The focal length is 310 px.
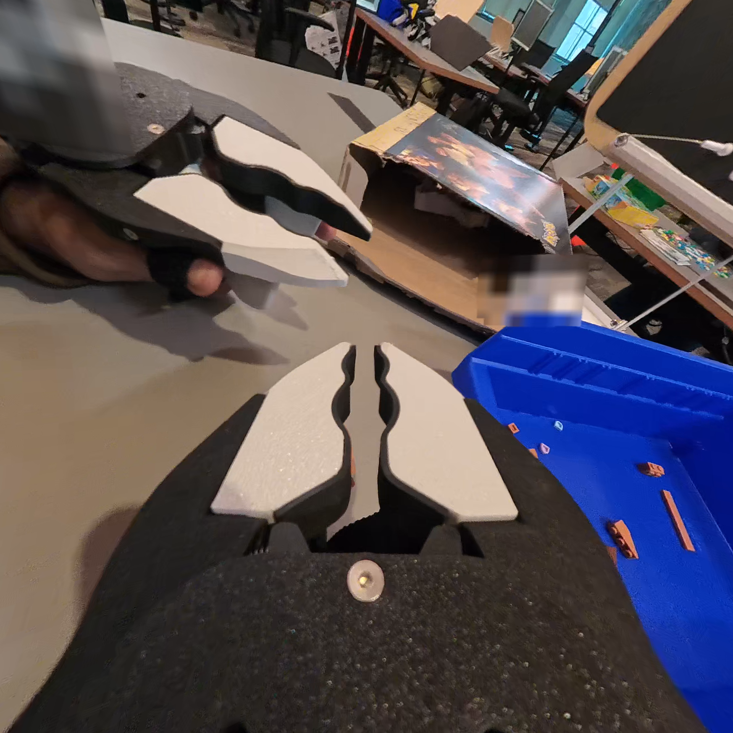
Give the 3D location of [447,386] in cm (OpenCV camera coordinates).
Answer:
(2.7, 0.6, 10.1)

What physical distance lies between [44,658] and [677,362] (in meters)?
0.398

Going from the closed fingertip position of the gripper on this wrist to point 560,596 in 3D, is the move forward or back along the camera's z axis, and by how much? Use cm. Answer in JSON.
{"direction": "back", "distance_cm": 9.3}

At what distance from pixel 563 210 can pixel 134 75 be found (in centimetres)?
46.6

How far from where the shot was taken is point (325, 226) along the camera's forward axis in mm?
190

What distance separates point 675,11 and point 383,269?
402mm

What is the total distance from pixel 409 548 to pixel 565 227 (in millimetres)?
404

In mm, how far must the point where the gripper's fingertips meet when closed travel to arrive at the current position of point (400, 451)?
74

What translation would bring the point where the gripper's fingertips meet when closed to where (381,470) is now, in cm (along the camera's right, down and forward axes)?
(0.4, 3.5, -6.8)

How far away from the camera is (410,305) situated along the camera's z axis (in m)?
0.319

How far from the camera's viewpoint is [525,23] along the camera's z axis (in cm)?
307.9

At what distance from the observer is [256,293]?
0.171 metres

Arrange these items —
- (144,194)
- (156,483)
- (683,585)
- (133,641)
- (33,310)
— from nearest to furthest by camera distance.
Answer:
(133,641) → (144,194) → (156,483) → (33,310) → (683,585)

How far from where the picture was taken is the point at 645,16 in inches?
170.19

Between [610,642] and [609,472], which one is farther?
[609,472]

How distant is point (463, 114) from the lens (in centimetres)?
369.8

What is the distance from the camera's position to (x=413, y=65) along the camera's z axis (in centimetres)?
486.3

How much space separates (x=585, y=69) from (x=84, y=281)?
4.360 metres

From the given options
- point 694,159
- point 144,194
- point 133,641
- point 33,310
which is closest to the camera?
point 133,641

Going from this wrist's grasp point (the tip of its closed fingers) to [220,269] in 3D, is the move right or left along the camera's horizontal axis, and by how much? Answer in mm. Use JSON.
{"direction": "left", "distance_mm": 68}

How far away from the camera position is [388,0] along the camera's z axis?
2018 millimetres

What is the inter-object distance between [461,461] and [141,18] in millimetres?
3960

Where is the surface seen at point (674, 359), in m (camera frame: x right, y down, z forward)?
(0.230, -0.006, 0.230)

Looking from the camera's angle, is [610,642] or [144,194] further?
[144,194]

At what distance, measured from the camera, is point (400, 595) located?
0.048 meters

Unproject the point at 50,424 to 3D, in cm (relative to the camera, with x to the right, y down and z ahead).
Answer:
(-16.7, 3.1, 16.3)

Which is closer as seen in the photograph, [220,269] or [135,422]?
[220,269]
